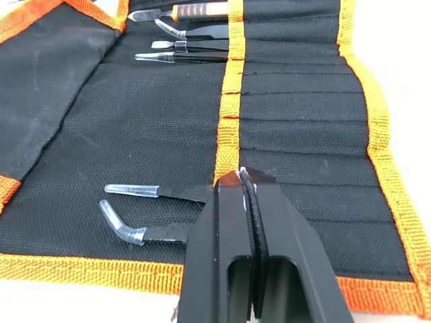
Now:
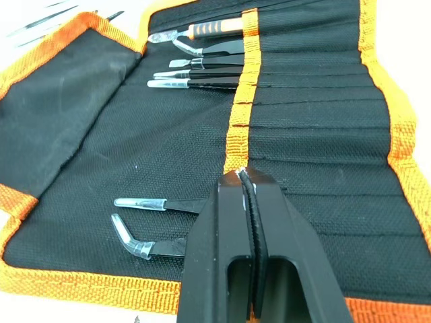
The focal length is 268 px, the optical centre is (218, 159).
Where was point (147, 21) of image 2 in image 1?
out of view
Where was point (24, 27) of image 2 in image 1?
out of view
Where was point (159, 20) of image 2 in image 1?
out of view
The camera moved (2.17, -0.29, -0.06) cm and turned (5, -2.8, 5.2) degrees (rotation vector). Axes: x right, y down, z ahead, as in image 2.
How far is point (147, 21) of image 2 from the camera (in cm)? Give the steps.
In image 1: out of view, so can't triangulate
Depth by eye: about 21.5 cm
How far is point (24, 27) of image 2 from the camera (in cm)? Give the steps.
In image 1: out of view, so can't triangulate
Depth by eye: about 30.3 cm
